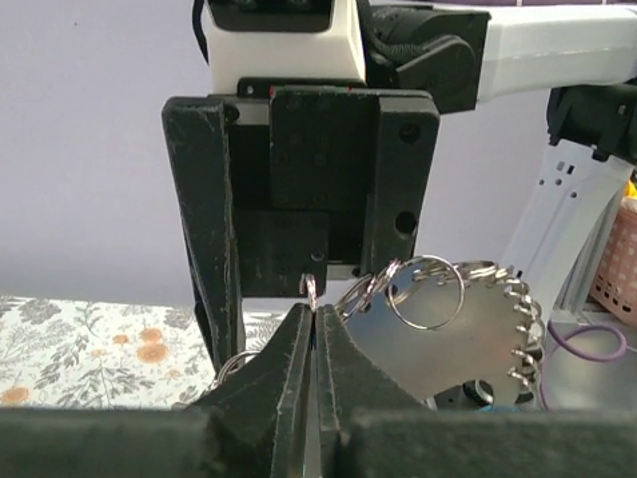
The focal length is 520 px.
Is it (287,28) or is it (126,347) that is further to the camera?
(126,347)

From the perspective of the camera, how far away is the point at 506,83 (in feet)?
1.103

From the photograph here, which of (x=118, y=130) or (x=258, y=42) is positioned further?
(x=118, y=130)

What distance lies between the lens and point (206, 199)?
185 millimetres

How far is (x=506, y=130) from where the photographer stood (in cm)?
76.0

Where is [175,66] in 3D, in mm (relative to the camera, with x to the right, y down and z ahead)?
(-193, -233, 705)

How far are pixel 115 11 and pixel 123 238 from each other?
325mm

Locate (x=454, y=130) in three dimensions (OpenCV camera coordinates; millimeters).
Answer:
(199, -158, 757)

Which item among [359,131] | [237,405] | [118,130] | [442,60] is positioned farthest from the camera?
[118,130]

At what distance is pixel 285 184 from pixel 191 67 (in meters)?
0.567

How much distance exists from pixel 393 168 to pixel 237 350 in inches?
3.39

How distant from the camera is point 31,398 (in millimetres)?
577

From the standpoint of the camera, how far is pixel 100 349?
67.3 centimetres

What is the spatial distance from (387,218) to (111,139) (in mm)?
653

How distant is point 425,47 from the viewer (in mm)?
279

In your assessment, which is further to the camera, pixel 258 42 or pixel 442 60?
pixel 442 60

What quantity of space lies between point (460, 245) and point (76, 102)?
609 mm

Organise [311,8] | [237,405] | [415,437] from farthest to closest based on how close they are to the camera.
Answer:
[311,8], [237,405], [415,437]

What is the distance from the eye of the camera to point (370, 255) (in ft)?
0.629

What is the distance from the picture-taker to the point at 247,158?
20.5cm

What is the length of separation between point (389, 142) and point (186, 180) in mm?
72

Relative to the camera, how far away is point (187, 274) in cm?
83.5

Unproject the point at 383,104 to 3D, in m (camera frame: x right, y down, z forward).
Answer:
(0.023, -0.047, 0.183)
